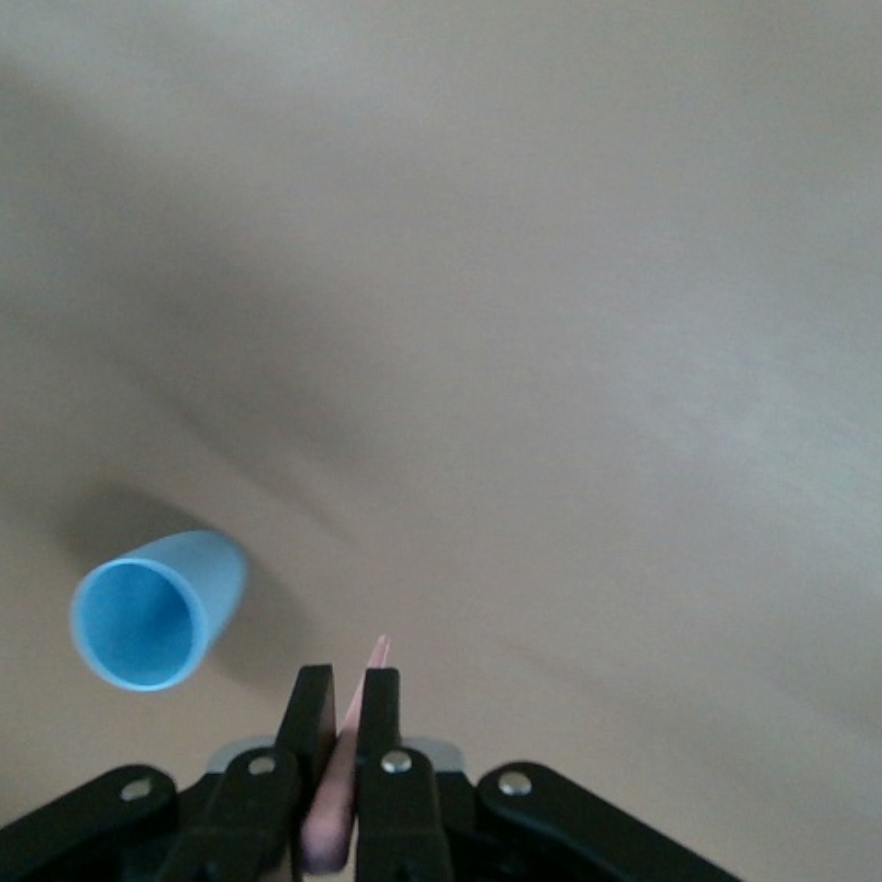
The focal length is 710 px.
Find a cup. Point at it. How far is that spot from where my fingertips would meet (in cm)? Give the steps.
Where the fingertips would meet: at (349, 702), depth ~ 16.4 cm
Cup: at (153, 607), depth ~ 47.1 cm
Ahead = object depth - fingertip depth = 47.1 - 16.4 = 30.7 cm
Right of the fingertips ~ -15.0 cm
Down from the fingertips ~ 4.9 cm
Total distance = sqrt(ahead**2 + right**2 + down**2) = sqrt(30.7**2 + (-15.0)**2 + 4.9**2) = 34.5 cm
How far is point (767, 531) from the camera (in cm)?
44.8
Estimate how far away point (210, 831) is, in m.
0.092
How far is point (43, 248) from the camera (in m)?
0.468
